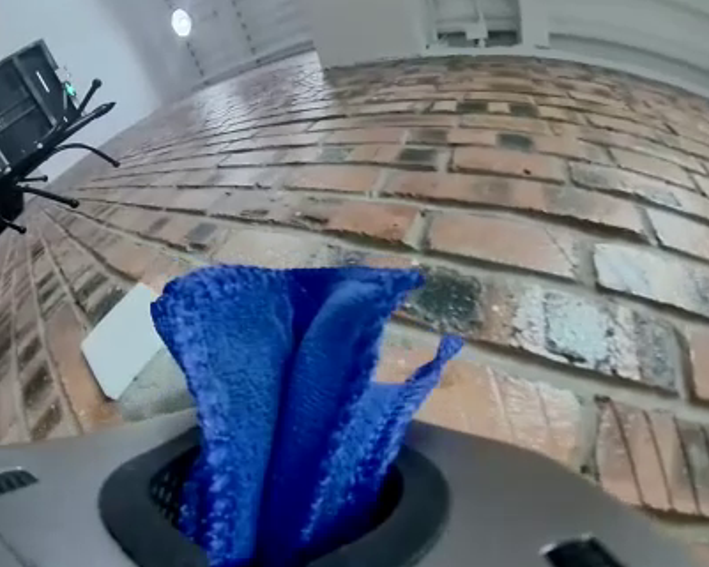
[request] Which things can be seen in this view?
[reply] The view shows a blue cloth, a grey surface with a dark-rimmed opening, a brick wall, a white flat object, a black object with prongs, a dark panel and a round light.
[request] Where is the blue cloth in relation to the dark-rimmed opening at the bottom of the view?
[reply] Partly inside the opening
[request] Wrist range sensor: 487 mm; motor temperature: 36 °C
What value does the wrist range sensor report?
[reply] The wrist range sensor reports 487 mm.
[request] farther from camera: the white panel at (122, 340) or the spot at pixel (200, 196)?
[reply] the spot at pixel (200, 196)
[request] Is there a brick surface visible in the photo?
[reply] Yes, a brick surface is visible.
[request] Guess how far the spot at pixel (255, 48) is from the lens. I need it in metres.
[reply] roughly 2.853 m
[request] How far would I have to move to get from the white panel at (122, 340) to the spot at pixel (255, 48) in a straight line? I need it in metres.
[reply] roughly 4.493 m
